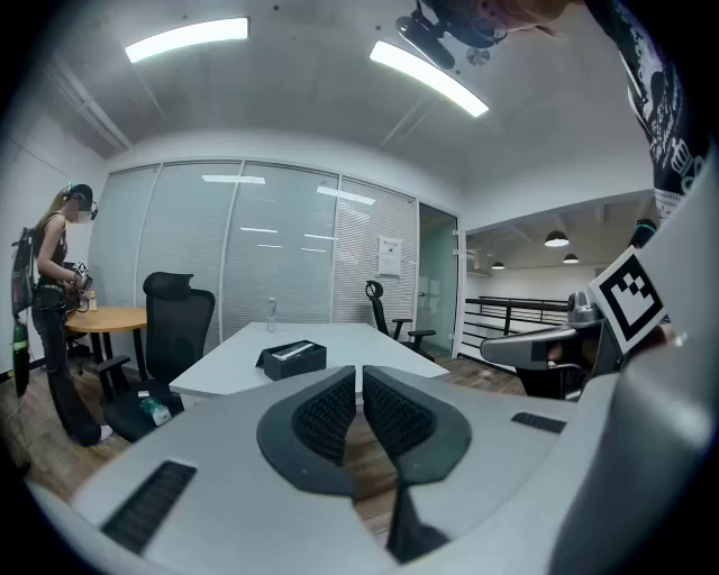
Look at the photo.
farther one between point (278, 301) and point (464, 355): Point (464, 355)
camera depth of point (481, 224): 2.2 metres
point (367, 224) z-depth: 1.9 metres
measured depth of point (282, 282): 1.6 metres
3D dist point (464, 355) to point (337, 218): 2.7 metres
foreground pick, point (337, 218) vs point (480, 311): Point (337, 218)
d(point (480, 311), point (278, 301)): 3.2 metres
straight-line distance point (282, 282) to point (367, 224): 1.1 metres
